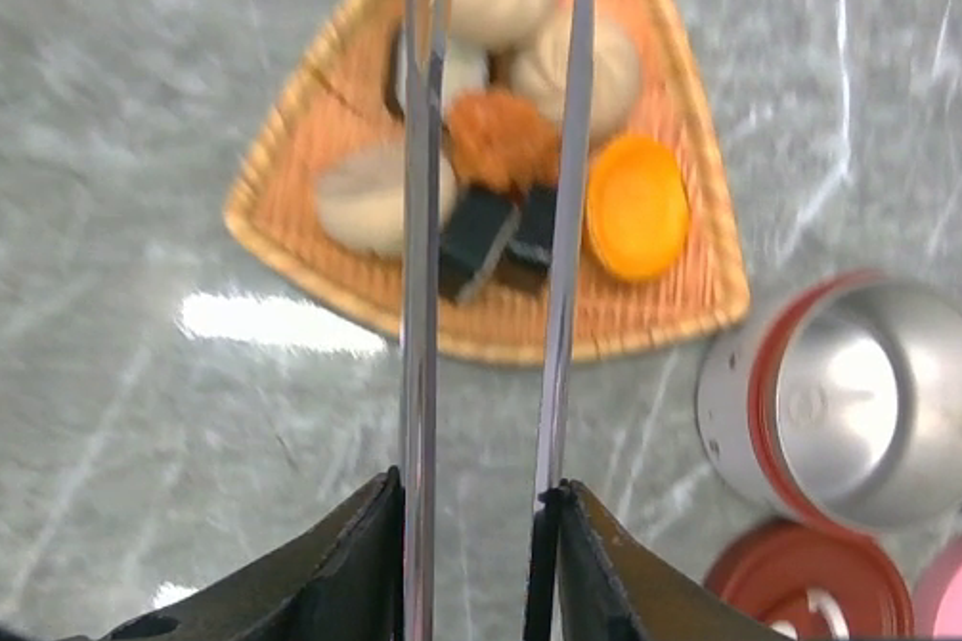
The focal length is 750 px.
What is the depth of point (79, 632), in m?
0.332
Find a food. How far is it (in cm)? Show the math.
Pixel: (637, 215)
Edges: (637, 134), (637, 280)
Apparent size = 280 − 134 = 146 px
Physical size ≈ 6.3 cm
Depth = focal length × physical size ÷ apparent size = 750 × 6.3 ÷ 146 = 32.4 cm
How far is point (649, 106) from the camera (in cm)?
35.2
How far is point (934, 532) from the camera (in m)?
0.406
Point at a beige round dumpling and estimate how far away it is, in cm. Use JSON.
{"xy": [540, 67], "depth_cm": 32.2}
